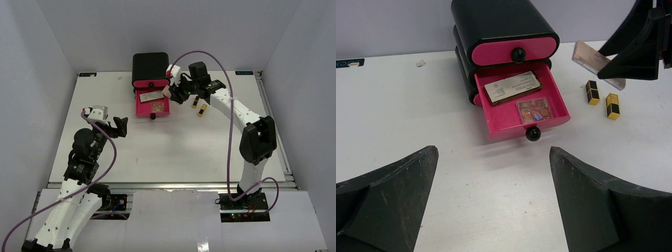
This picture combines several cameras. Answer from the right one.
Check: the eyeshadow palette @ [535, 110] lies to the left of the end effector? True or false?
false

hmm, the labelled flat case @ [512, 87]... left of my hand or right?
right

How far away is the black box @ [494, 17] from the hand's fingertips? Give it in millimetres. Number only.
361

how far till the fingertips are even with the eyeshadow palette @ [535, 110]
Give it in millimetres. Number only.
229

